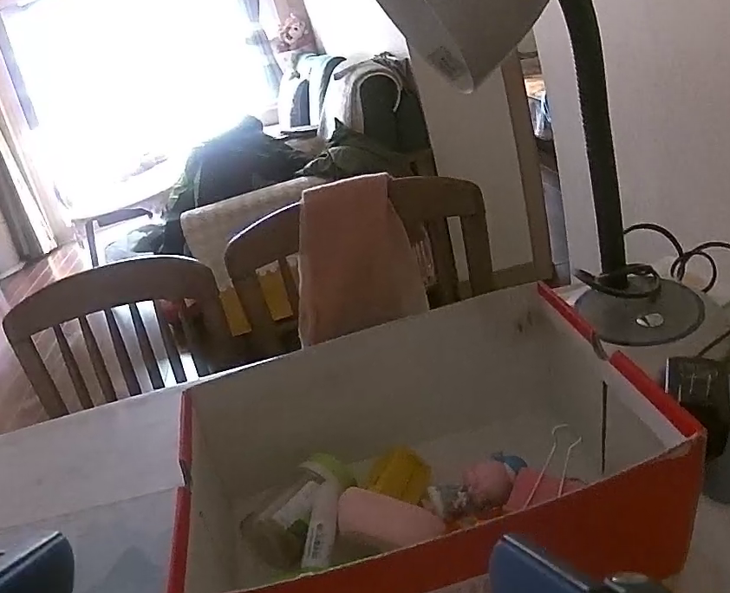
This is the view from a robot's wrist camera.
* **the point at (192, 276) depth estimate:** 102cm
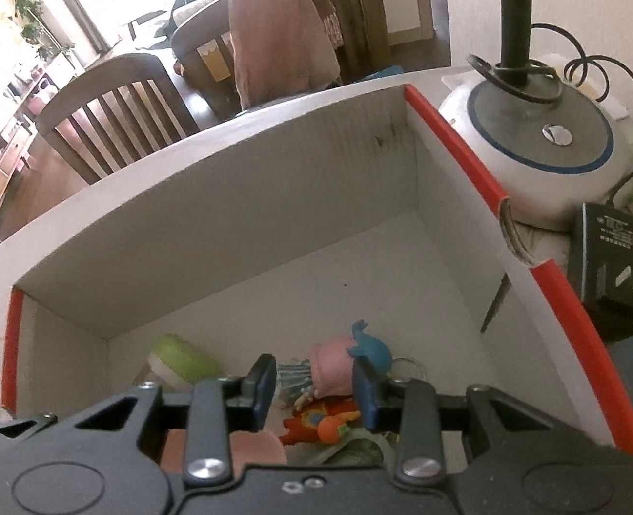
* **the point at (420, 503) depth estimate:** 5cm
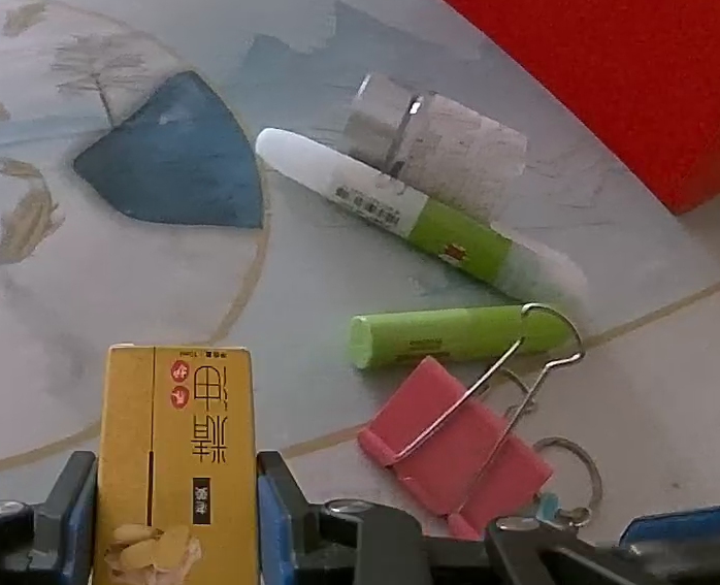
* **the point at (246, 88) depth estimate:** 32cm
